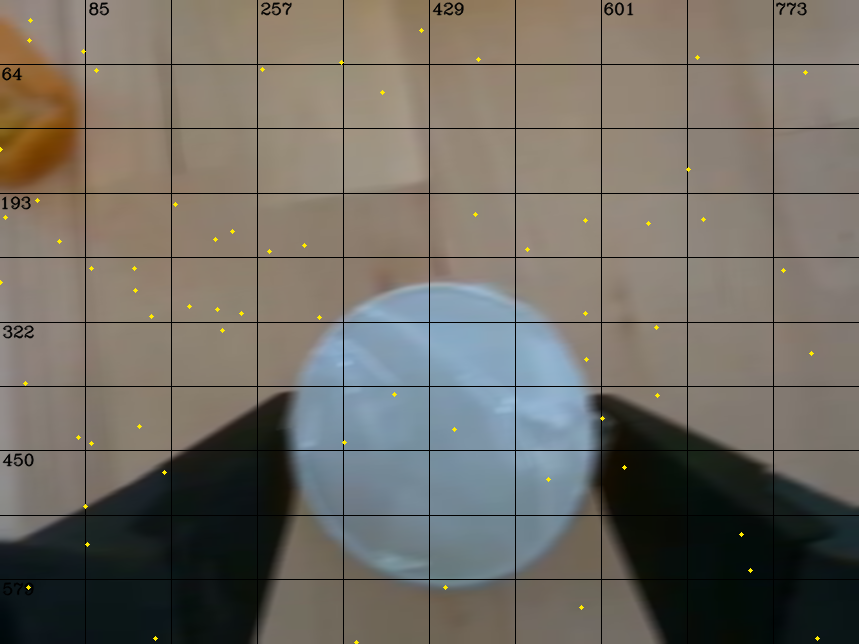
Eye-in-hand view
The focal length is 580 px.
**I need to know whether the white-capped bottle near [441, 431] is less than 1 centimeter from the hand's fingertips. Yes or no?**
no

